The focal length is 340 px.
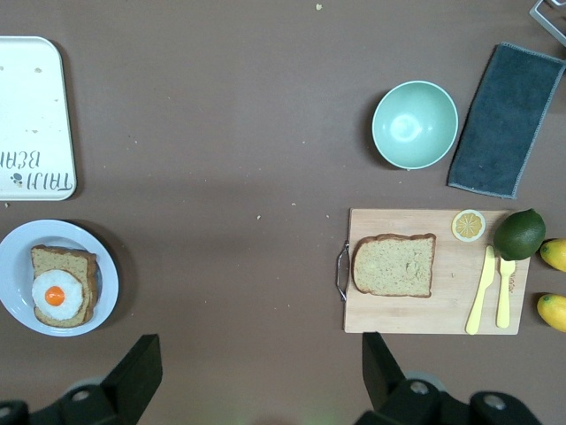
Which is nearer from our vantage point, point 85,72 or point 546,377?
point 85,72

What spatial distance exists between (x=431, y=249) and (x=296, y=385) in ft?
1.23

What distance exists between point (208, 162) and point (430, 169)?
0.39m

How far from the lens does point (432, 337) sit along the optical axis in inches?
25.75

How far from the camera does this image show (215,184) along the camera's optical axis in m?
0.60

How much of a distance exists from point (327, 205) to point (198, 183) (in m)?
0.23

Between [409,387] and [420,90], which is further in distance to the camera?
[420,90]

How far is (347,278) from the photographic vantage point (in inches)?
24.89

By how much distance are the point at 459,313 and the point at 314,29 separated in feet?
1.86

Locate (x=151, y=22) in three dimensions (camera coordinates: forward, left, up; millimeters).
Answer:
(553, 217, 312)

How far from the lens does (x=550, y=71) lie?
21.88 inches

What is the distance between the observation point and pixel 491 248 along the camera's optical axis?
1.995ft

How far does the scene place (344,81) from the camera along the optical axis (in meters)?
0.57

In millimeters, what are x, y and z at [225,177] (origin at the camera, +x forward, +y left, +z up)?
(600, 103, 64)

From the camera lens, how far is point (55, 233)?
0.59m

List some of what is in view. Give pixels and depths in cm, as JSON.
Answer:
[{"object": "plate", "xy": [105, 297], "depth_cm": 61.3}, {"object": "fried egg", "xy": [56, 295], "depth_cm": 58.7}, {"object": "bread slice", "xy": [76, 262], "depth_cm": 58.4}, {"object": "avocado", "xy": [518, 234], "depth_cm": 54.5}, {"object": "dark folded cloth", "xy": [505, 119], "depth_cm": 57.1}, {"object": "empty mint-green bowl", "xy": [415, 124], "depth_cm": 57.0}]

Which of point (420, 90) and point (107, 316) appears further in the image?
point (107, 316)

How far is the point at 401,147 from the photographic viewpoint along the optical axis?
574 mm
